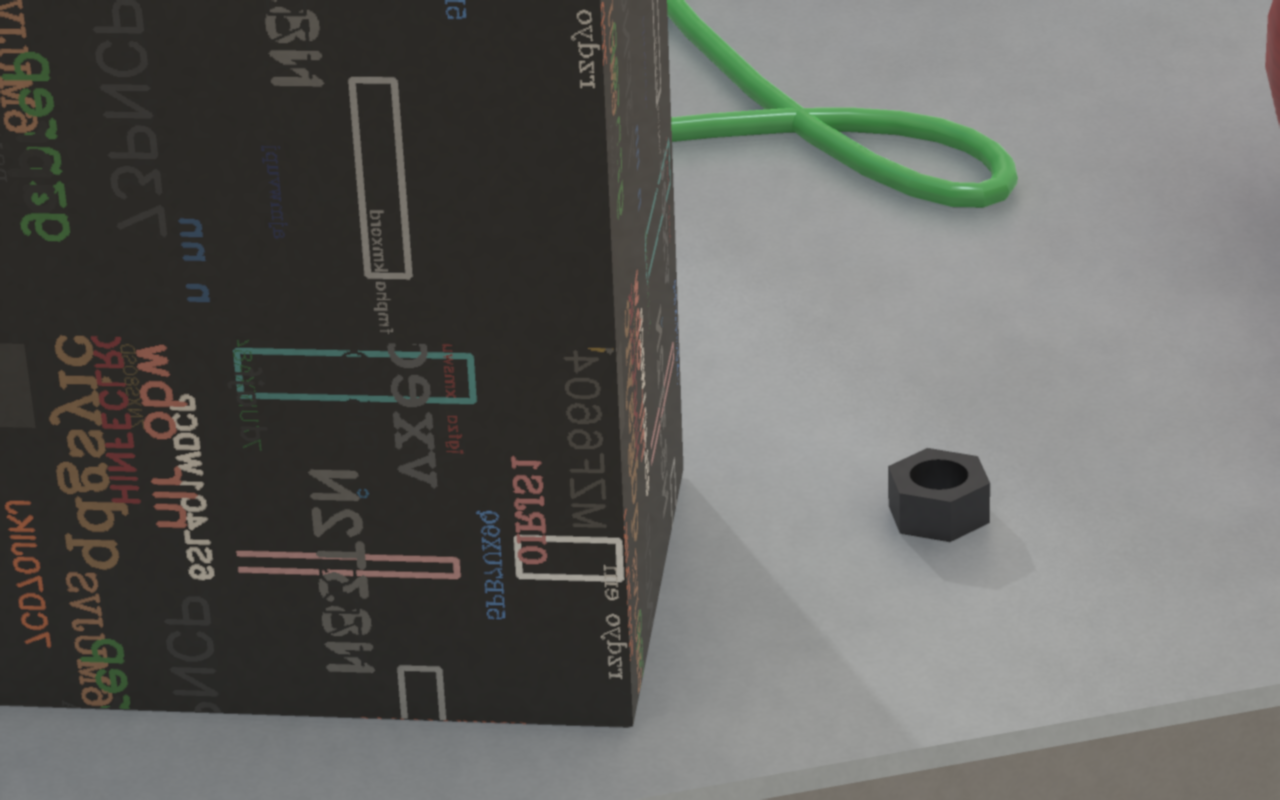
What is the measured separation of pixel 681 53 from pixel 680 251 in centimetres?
7.5

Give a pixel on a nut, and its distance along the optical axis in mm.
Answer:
(939, 494), 508 mm

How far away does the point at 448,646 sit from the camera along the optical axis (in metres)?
0.47

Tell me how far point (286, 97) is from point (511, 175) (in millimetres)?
28

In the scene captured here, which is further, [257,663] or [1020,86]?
[1020,86]

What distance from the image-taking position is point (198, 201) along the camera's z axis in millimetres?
442

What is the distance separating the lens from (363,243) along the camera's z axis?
0.44m

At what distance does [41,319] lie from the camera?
17.81 inches

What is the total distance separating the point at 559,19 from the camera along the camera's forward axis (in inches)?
16.71

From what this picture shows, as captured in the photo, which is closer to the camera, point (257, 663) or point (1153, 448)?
point (257, 663)

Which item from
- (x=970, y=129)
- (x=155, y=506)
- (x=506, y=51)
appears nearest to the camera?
(x=506, y=51)

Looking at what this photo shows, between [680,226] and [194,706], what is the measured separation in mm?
149

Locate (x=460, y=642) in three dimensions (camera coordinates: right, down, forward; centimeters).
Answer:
(-2.3, 3.1, 47.0)

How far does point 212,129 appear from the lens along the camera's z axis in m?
0.44

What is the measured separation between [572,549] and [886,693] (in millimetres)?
48

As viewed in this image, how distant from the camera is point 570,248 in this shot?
43.9 cm

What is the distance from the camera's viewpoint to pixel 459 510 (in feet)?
1.51

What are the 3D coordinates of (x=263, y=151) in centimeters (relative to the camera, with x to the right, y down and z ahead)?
(-4.5, -2.9, 43.7)
